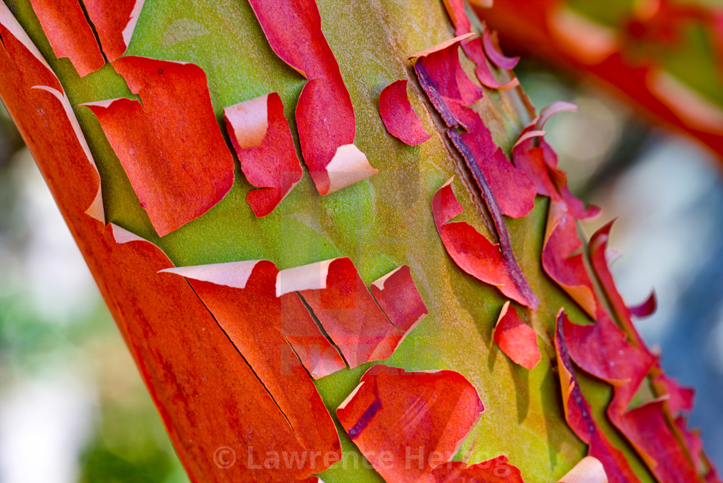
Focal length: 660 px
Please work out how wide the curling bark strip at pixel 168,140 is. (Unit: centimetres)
2.2 cm
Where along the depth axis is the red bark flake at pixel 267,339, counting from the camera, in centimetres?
14.2 cm
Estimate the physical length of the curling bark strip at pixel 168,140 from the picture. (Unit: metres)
0.035 m
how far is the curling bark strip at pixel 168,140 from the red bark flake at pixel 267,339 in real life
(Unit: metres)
0.047 m
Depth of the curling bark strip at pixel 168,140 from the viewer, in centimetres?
13.8 cm
